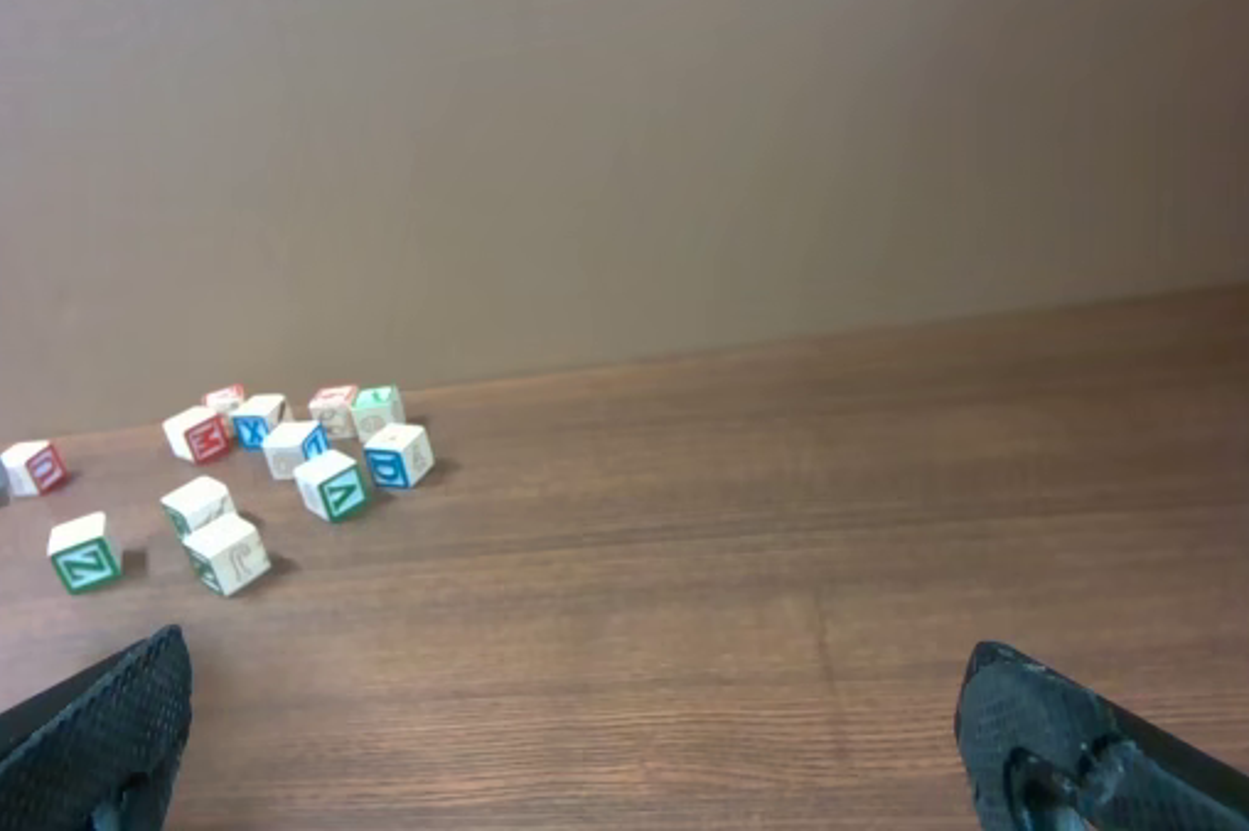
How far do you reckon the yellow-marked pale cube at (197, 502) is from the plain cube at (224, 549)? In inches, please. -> 2.5 inches
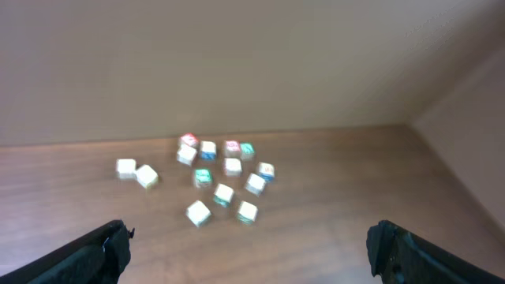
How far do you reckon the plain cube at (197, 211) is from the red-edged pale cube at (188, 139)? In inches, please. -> 7.1 inches
